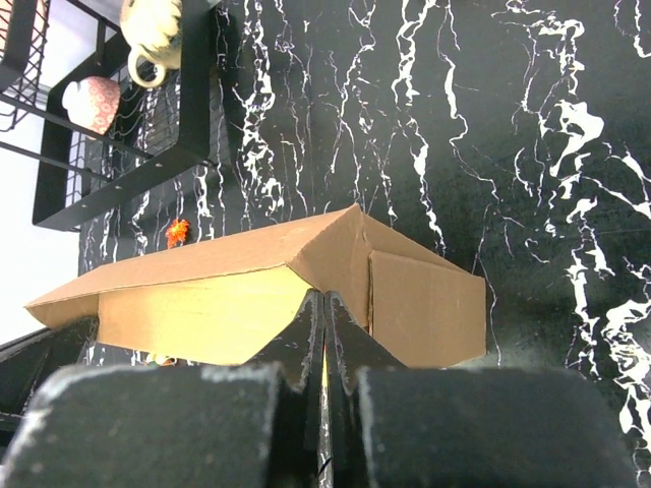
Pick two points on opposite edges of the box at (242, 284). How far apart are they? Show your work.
Physical size: about 32.9 cm
Opposite edges: (68, 282), (484, 287)
Size in pixels = sqrt((484 - 68)^2 + (287 - 282)^2) = 416 px
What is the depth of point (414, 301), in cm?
21.0
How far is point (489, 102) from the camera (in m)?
0.333
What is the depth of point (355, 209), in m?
0.169
